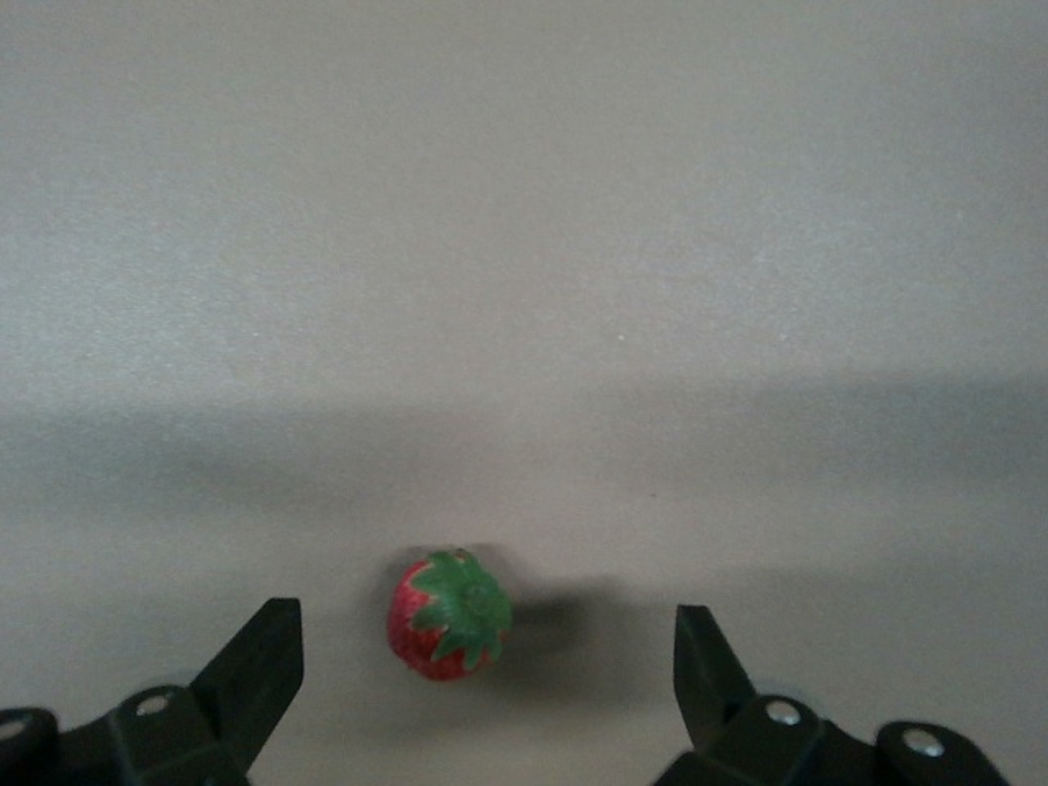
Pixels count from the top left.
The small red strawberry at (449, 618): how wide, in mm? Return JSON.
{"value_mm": 29}
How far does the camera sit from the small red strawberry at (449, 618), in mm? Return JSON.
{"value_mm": 151}
